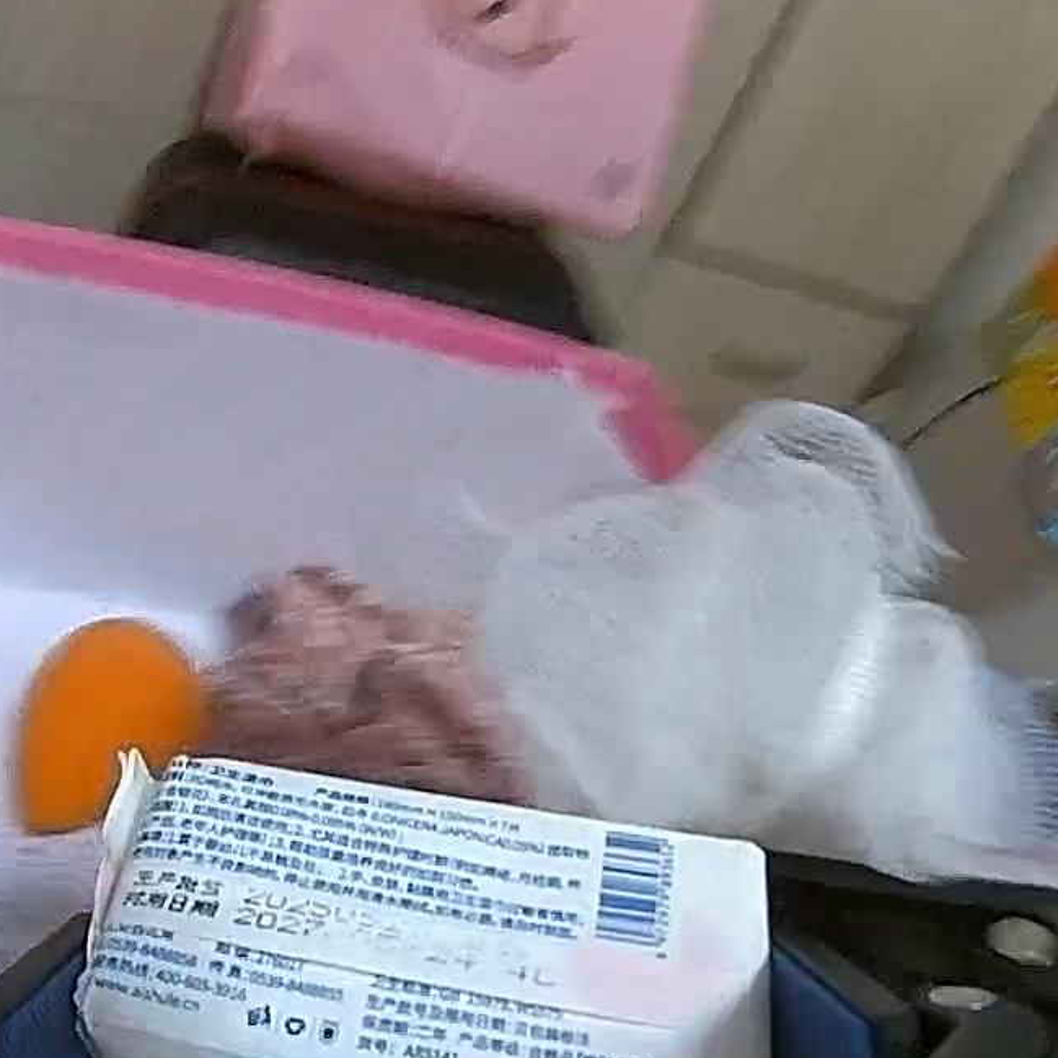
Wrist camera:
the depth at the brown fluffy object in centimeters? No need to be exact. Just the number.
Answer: 28
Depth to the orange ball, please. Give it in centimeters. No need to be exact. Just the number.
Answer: 26
